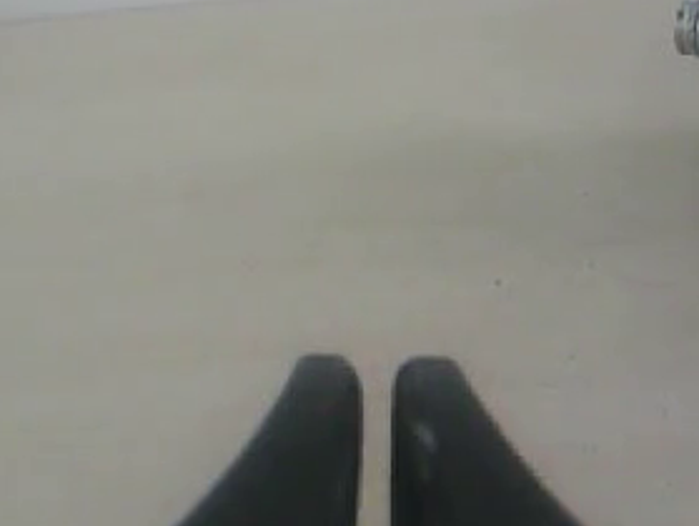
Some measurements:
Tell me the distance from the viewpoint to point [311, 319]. Looks like 17.3in.
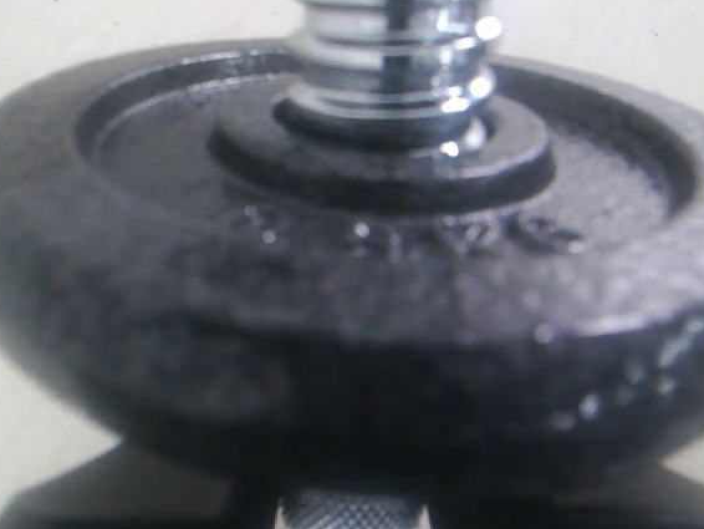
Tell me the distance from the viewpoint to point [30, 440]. Looks like 7.8in.
